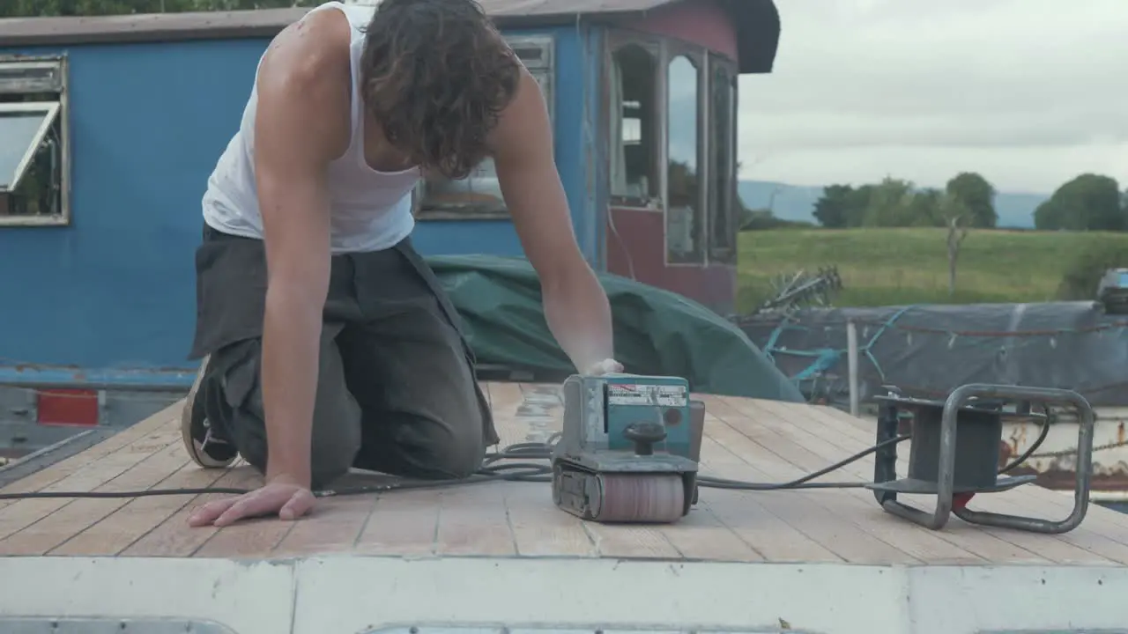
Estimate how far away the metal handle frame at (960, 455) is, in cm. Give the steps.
Opposite edges: (875, 453), (1091, 462)
Physical size ≈ 33.9 cm
Size in the image = √((1091 - 875)² + (462 - 453)²) = 216 px
Focal length ≈ 1290 px
Depth = focal length · physical size / size in the image = 1290 · 33.9 / 216 = 202.5 cm
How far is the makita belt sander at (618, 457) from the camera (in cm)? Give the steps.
Opposite edges: (552, 452), (700, 452)
Physical size ≈ 24.8 cm
Size in the image = 700 - 552 = 148 px
Depth = focal length · physical size / size in the image = 1290 · 24.8 / 148 = 216.2 cm
